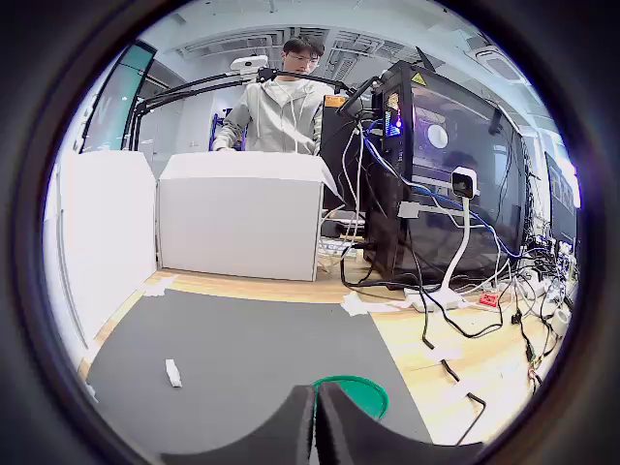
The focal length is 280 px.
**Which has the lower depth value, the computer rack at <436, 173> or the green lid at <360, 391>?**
The green lid

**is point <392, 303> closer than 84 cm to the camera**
Yes

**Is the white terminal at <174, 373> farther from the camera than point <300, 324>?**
No

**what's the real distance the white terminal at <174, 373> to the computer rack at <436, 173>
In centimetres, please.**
53.1 cm

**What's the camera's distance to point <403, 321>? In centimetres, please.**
39.5 cm

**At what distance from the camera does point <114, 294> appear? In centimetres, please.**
30.4 cm

